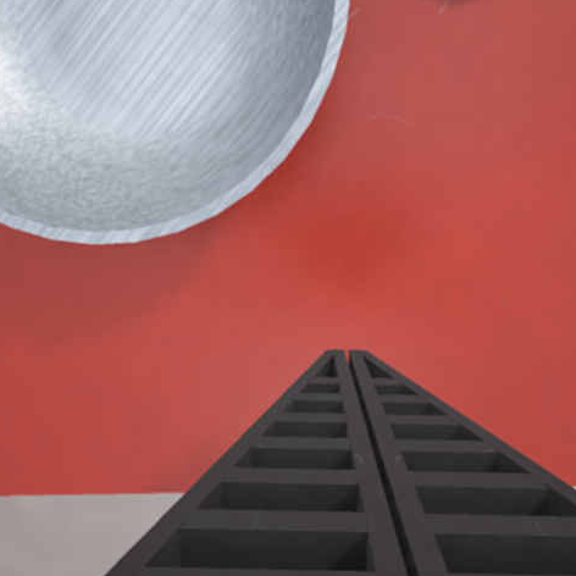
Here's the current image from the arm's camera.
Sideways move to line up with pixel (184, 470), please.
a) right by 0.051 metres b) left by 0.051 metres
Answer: b
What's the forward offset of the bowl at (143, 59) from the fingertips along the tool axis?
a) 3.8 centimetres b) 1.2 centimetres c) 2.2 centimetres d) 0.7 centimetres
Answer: a
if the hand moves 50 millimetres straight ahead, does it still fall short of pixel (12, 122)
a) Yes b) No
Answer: b
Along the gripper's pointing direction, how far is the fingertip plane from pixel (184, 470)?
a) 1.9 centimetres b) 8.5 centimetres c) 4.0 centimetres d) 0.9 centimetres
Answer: c
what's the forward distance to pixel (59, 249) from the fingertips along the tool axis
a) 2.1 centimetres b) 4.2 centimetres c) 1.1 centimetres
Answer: b
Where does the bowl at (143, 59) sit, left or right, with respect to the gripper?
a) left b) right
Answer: a
